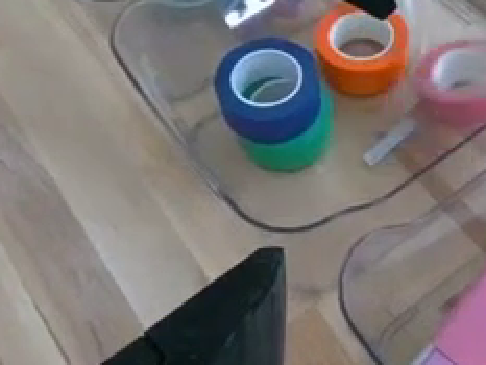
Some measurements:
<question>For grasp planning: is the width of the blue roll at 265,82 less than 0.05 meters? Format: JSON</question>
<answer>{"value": false}</answer>
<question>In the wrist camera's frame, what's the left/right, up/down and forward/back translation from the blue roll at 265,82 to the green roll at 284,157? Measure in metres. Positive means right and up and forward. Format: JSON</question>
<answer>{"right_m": 0.011, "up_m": -0.045, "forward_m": 0.004}</answer>
